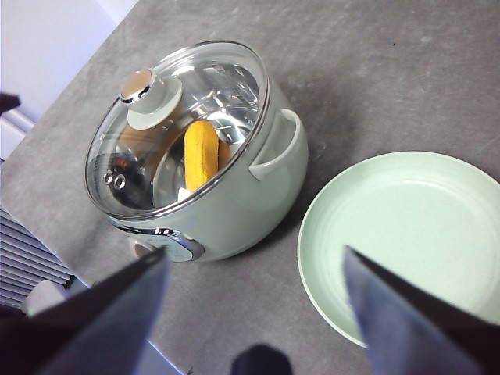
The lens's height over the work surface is 0.356 m.
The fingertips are 0.243 m off the work surface.
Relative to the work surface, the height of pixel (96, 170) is 0.135 m.
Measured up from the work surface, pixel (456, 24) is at 0.000 m.
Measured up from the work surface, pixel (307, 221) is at 0.023 m.
